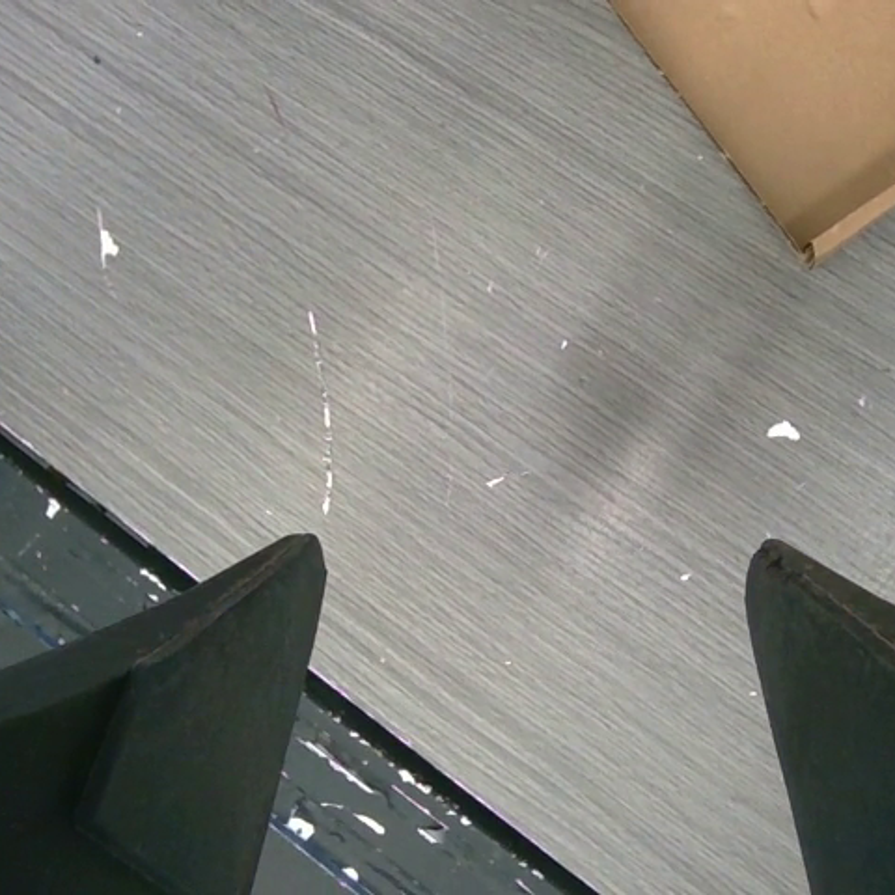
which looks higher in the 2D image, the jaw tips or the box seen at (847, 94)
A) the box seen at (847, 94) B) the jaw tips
A)
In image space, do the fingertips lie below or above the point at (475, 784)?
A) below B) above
B)
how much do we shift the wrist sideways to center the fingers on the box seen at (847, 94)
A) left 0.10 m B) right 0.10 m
B)
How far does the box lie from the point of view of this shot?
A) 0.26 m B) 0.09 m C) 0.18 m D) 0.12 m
A)
